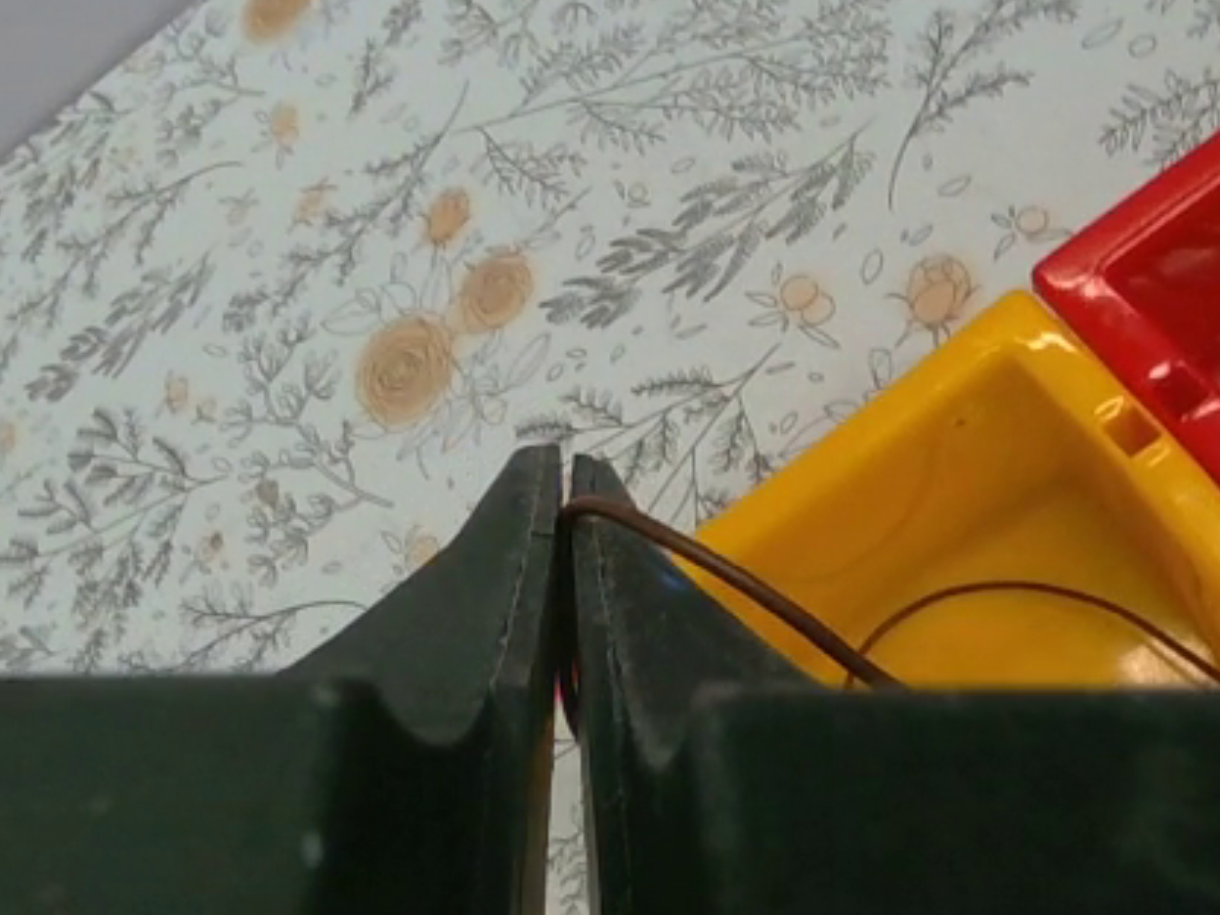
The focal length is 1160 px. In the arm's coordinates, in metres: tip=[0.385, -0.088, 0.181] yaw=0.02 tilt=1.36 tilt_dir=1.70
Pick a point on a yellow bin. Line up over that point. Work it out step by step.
Yellow bin: at (1001, 461)
Where the gripper would land: (881, 677)
Offset right in the picture ≈ 0.039 m
Offset up in the picture ≈ 0.036 m
Picture right, in the arm's axes = (cos(yaw), sin(yaw)) = (cos(0.02), sin(0.02)) = (1.000, 0.020)
Picture up, in the arm's axes = (-sin(yaw), cos(yaw)) = (-0.020, 1.000)
Move = offset right * picture right + offset up * picture up = 0.039 * (1.000, 0.020) + 0.036 * (-0.020, 1.000) = (0.038, 0.037) m
Target = tip + move = (0.385, -0.088) + (0.038, 0.037) = (0.423, -0.051) m
Length of the move = sqrt(0.038^2 + 0.037^2) = 0.053 m
Lined up before moving (within 0.02 m)? 0.053 >= 0.02, so no
